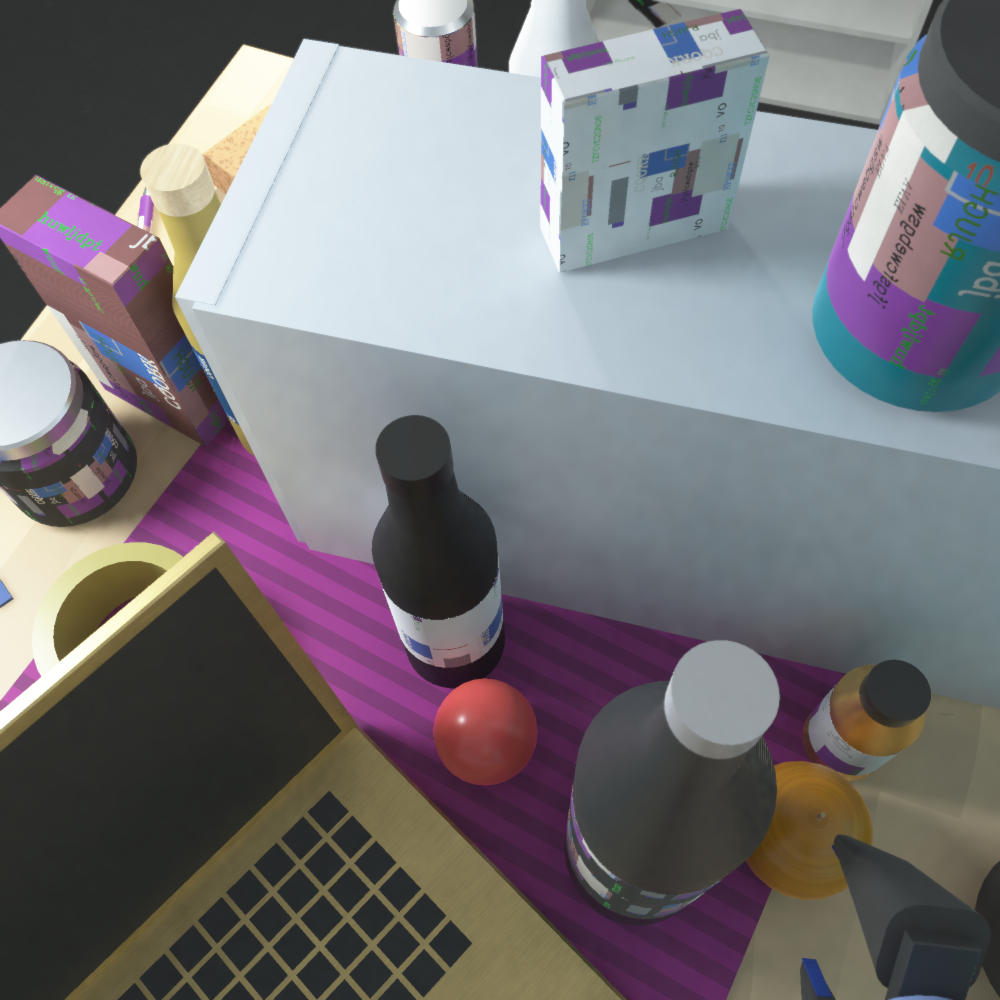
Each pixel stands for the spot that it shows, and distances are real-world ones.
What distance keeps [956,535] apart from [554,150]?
0.229 metres

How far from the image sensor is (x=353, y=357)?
1.396 ft

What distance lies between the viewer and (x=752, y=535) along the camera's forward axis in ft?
1.554

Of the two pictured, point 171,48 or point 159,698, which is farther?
point 171,48

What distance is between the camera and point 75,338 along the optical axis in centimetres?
64.1

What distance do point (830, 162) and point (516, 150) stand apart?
0.454ft

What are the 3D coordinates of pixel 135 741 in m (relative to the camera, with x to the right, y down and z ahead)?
(-0.156, 0.104, 0.438)

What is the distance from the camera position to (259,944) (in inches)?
20.73

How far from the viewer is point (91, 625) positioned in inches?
24.22

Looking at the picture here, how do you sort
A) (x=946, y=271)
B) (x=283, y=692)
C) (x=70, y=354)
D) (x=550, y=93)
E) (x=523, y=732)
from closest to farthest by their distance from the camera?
1. (x=946, y=271)
2. (x=550, y=93)
3. (x=283, y=692)
4. (x=523, y=732)
5. (x=70, y=354)

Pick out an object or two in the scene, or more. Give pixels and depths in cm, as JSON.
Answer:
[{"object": "bottle", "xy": [673, 785], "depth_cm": 33.4}, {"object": "box", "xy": [112, 303], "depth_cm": 55.0}]

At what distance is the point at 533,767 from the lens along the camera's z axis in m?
0.576

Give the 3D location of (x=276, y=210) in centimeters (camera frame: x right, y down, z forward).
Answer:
(-9.8, -12.7, 44.7)

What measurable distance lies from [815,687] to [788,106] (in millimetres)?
1342

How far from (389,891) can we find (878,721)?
0.264m

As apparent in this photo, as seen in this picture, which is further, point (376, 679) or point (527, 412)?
point (376, 679)

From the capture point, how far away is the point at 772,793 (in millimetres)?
378

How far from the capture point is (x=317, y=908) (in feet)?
1.750
